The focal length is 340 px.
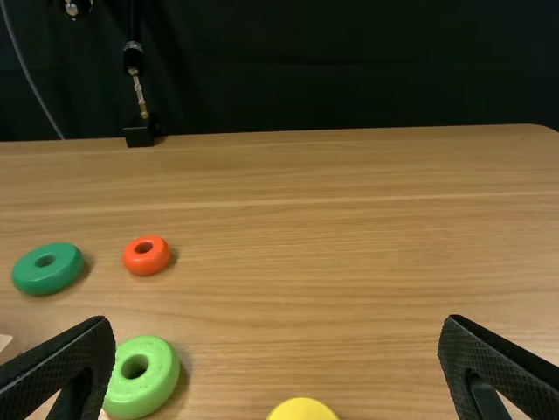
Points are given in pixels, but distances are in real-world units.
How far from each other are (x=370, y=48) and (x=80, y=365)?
660 millimetres

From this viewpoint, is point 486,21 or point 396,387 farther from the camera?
point 486,21

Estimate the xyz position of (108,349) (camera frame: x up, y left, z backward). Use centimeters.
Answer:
(-3.8, 4.6, -9.3)

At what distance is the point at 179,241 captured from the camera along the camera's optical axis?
1.184 feet

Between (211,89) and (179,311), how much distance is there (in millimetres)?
495

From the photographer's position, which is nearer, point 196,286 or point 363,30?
point 196,286

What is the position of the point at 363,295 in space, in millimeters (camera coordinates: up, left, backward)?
(-72, -77, -290)

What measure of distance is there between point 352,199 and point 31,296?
348 millimetres

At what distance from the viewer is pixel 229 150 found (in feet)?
1.788

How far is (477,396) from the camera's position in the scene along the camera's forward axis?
80 mm

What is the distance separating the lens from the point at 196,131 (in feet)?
2.319

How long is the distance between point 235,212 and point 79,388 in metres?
0.323

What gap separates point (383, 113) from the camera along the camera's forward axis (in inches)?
26.29

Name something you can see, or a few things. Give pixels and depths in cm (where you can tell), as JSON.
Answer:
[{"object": "backdrop", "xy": [349, 71], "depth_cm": 63.0}, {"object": "rod", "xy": [138, 93], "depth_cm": 56.9}, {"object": "light green ring", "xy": [144, 396]}]

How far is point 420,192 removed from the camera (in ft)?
1.384

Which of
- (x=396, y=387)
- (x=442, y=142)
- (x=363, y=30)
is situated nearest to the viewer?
(x=396, y=387)

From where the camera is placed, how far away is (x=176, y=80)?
65.3 cm

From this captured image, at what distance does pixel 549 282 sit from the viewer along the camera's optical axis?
0.294 meters
